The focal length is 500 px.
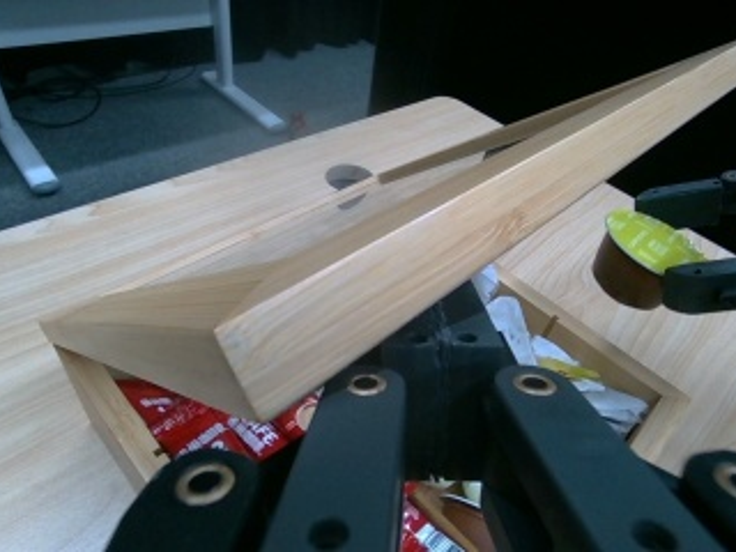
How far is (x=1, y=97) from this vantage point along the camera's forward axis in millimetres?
1481

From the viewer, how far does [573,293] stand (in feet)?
1.388

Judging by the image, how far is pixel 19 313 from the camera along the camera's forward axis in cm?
32.8

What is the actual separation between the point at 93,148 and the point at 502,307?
5.473 ft

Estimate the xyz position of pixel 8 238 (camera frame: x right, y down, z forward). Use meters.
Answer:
(-0.271, -0.029, 0.374)

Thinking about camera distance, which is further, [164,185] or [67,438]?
[164,185]

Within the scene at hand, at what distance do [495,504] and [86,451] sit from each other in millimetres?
270

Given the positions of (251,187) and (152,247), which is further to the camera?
(251,187)

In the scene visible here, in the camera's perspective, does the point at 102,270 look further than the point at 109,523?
Yes

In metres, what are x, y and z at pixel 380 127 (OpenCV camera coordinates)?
(0.015, -0.172, 0.580)

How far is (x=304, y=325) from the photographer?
0.068m

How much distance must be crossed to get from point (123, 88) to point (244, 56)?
587 millimetres

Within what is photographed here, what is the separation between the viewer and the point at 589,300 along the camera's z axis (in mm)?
420

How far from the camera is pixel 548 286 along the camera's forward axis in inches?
16.72

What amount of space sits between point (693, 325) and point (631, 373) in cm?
19.4

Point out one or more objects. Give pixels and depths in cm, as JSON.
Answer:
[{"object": "capsule", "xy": [642, 247], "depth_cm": 22.9}, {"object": "tilted lid", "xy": [401, 242], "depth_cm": 7.9}]

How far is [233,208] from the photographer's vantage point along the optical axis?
1.441 ft

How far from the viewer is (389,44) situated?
1387 mm
